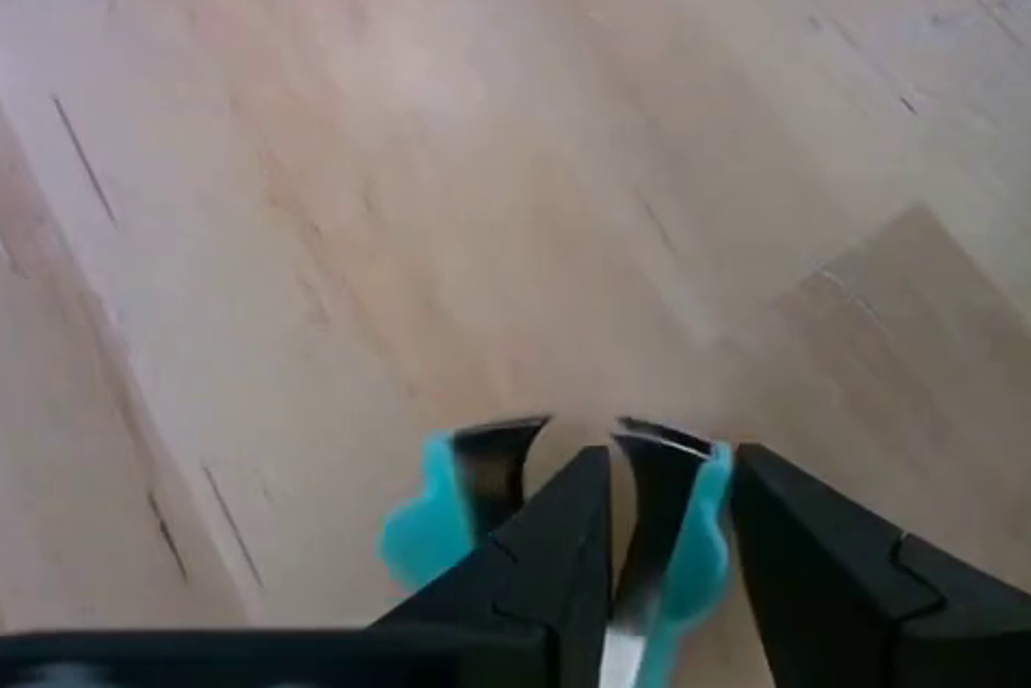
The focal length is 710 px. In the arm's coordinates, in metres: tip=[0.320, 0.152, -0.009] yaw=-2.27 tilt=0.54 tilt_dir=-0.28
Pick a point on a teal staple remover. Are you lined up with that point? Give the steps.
Teal staple remover: at (671, 546)
Where the gripper would land: (691, 484)
Error right in the picture ~ -0.002 m
Error up in the picture ~ -0.008 m
Picture right, in the arm's axes = (cos(yaw), sin(yaw)) = (cos(-2.27), sin(-2.27)) = (-0.644, -0.765)
Picture up, in the arm's axes = (-sin(yaw), cos(yaw)) = (0.765, -0.644)
Move = error right * picture right + error up * picture up = -0.002 * (-0.644, -0.765) + (-0.008) * (0.765, -0.644) = (-0.005, 0.007) m
Target = tip + move = (0.320, 0.152) + (-0.005, 0.007) = (0.315, 0.159) m
Length of the move = sqrt((-0.005)**2 + 0.007**2) = 0.009 m
Lined up (within 0.02 m)? 0.009 < 0.02, so yes
